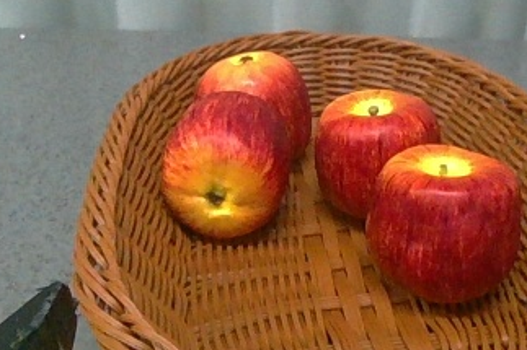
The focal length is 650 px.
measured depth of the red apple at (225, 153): 31.1 centimeters
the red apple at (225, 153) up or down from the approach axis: down
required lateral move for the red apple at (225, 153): left
